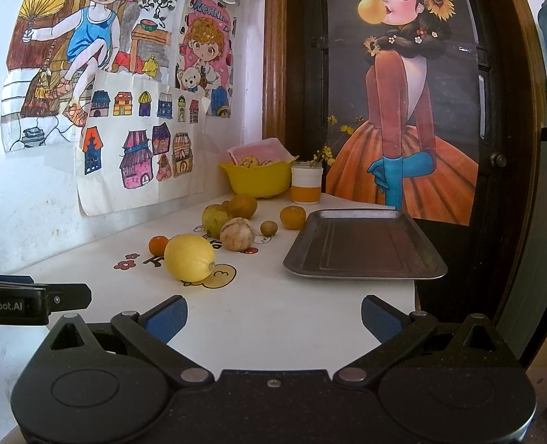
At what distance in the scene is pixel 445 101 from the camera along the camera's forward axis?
765 millimetres

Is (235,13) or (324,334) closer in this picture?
(324,334)

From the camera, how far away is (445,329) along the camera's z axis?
70mm

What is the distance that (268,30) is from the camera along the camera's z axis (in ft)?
2.40

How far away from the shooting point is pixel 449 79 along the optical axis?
2.407 ft

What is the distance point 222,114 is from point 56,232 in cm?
56.1

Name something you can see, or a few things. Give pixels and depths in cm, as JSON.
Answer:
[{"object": "white printed tabletop", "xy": [264, 309], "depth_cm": 25.1}]

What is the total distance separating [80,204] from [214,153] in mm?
428

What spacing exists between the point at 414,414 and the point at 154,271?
13.03 inches

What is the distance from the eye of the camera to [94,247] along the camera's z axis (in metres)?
0.37

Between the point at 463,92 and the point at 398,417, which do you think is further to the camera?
the point at 463,92

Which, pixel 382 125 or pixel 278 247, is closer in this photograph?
pixel 278 247

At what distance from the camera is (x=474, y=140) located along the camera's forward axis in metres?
0.76

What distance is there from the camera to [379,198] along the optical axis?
965mm

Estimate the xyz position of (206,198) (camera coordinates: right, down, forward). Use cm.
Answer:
(-18.2, -6.4, 71.9)

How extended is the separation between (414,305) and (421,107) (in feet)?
2.81

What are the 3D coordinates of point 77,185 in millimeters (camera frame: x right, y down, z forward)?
(-326, -65, 357)

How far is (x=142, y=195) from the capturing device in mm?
488
